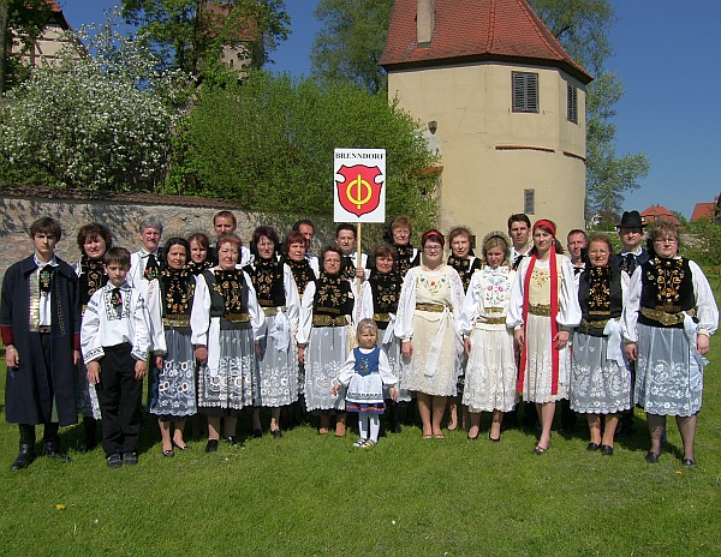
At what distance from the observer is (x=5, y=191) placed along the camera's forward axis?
41.9 ft

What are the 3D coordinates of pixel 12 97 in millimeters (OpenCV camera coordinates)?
(-8968, -4662, 17125)

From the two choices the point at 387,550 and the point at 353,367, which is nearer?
the point at 387,550

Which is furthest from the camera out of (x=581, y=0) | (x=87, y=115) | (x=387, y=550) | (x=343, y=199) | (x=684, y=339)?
(x=581, y=0)

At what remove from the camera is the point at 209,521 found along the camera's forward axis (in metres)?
4.41

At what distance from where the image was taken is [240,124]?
17.0m

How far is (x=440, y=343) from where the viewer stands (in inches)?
243

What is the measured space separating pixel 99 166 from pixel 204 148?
8.69ft

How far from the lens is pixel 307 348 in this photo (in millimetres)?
6312

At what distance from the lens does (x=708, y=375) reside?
31.1 ft

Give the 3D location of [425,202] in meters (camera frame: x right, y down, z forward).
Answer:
(1.98, -2.31, 20.12)

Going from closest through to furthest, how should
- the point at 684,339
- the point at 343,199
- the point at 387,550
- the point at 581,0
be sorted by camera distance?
the point at 387,550 < the point at 684,339 < the point at 343,199 < the point at 581,0

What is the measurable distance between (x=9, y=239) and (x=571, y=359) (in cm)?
1122

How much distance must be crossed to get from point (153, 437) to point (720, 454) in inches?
200

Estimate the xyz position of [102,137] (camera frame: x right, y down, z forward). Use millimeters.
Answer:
(-6475, -3547, 16688)

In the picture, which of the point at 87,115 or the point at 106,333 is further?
the point at 87,115

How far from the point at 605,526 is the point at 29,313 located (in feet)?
15.0

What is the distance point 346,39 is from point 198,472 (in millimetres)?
31065

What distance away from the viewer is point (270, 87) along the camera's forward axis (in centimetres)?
1753

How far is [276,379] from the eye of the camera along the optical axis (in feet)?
20.0

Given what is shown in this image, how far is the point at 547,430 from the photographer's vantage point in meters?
5.85

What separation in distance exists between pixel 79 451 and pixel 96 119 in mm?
12503

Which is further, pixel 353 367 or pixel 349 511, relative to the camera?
pixel 353 367
